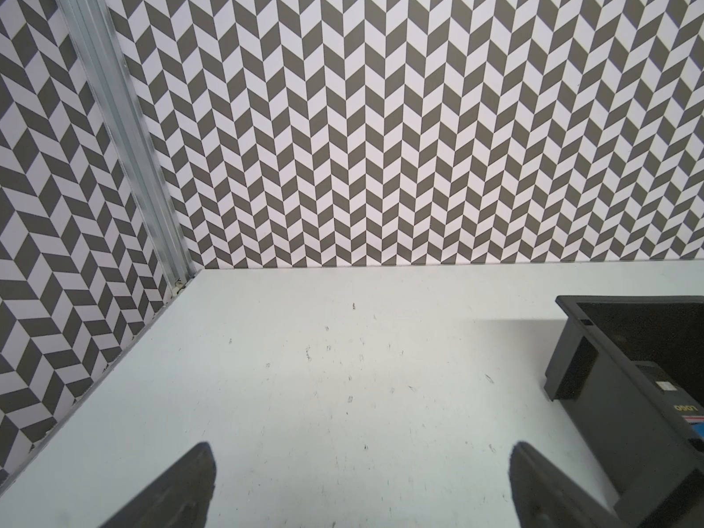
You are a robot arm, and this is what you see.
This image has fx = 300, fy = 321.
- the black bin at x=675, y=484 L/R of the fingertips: right
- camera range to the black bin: 6.0 inches
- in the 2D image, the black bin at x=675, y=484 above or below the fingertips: below
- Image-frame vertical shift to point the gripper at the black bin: down
